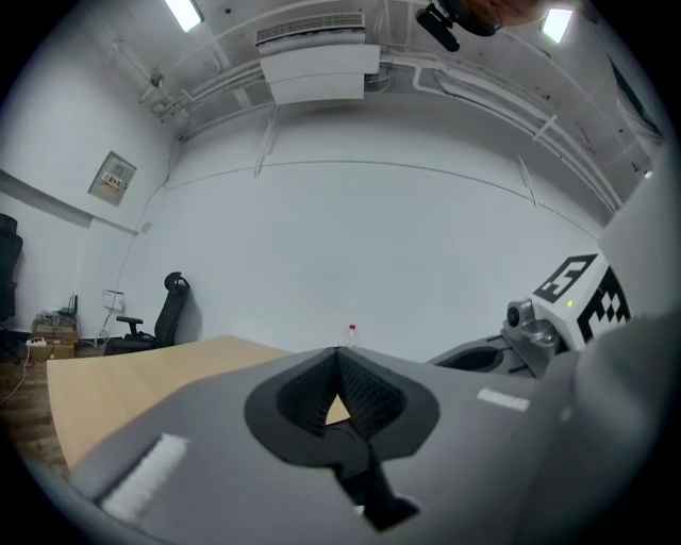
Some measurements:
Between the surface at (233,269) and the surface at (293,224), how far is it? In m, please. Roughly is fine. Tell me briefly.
About 0.66m.
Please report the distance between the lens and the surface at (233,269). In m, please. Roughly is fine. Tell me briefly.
1.25m or so.
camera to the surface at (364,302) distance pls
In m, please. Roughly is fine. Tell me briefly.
Somewhere near 1.12m.
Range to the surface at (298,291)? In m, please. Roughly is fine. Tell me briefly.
About 1.18m.
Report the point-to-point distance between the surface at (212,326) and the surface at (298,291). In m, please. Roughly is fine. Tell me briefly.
0.91m or so.
